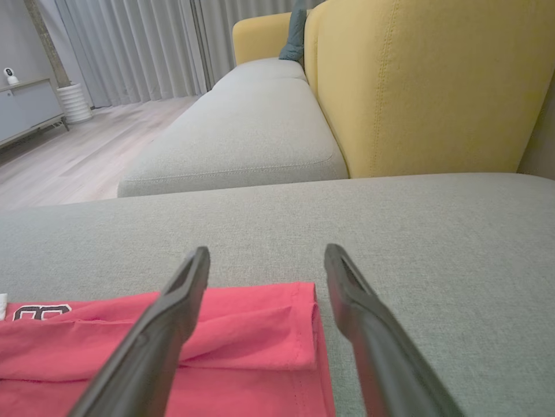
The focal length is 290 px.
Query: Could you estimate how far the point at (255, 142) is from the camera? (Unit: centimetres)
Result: 71.4cm.
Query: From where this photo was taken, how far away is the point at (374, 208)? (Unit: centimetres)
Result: 37.5cm.
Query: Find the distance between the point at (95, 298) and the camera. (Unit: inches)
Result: 10.8in.
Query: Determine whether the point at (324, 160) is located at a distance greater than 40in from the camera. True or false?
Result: False.
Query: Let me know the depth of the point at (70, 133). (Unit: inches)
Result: 106.2in.
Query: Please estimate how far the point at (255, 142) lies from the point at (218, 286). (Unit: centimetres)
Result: 50.2cm.
